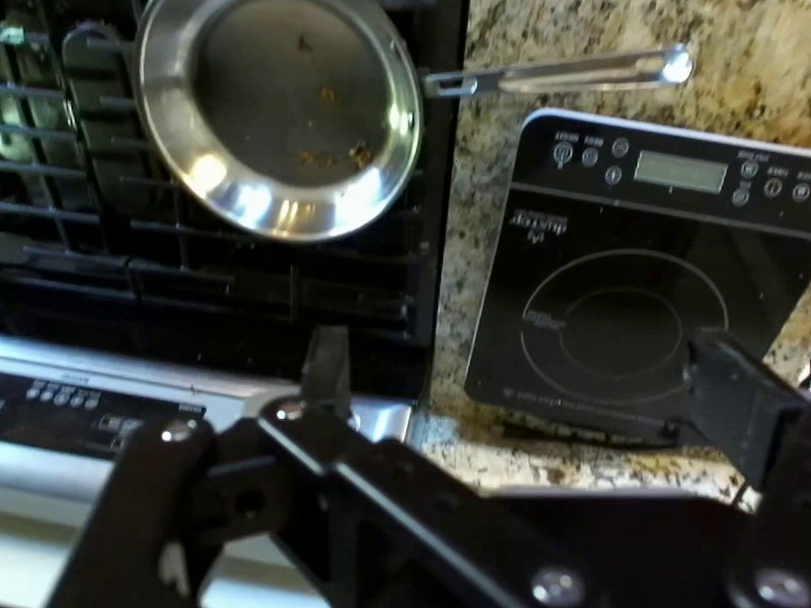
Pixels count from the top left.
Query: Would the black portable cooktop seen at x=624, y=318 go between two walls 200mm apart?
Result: no
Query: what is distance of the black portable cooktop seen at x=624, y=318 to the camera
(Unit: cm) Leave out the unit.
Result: 64.7
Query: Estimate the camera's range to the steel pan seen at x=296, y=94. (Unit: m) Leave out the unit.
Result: 0.605
